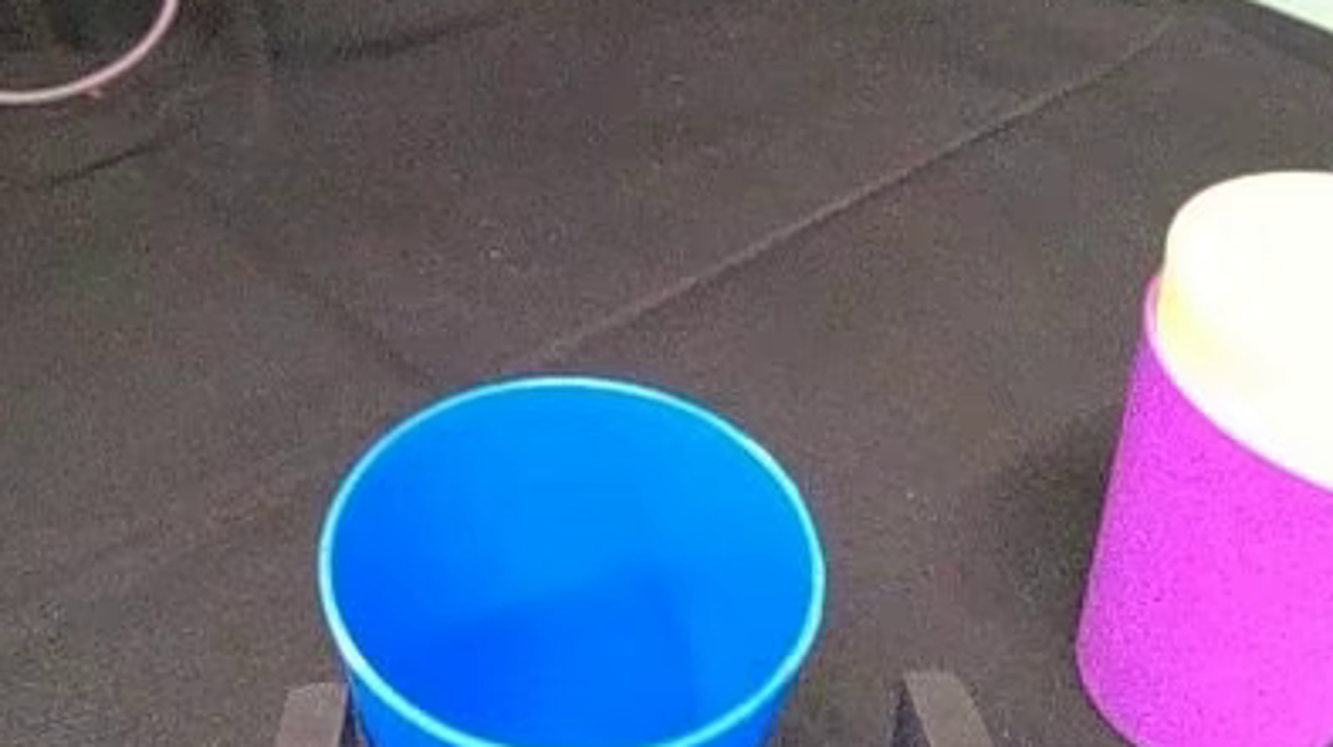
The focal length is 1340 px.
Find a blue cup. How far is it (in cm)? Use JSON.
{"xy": [570, 572], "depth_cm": 21.0}
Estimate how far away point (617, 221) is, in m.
0.364
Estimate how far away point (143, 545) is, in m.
0.276
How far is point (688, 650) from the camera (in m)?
0.206
